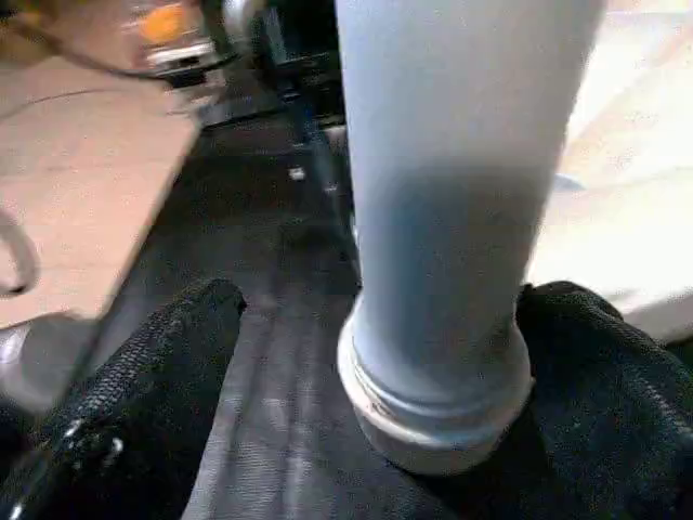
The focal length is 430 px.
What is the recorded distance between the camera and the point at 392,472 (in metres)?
0.164

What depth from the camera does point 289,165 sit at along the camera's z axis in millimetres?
303

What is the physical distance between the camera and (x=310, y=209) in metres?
0.270

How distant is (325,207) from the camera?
0.885ft

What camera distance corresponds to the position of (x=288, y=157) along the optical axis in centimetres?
30.9

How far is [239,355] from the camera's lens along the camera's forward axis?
206 mm

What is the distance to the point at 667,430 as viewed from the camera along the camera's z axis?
60 mm

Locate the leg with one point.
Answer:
(455, 218)

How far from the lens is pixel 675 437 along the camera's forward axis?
6.0cm
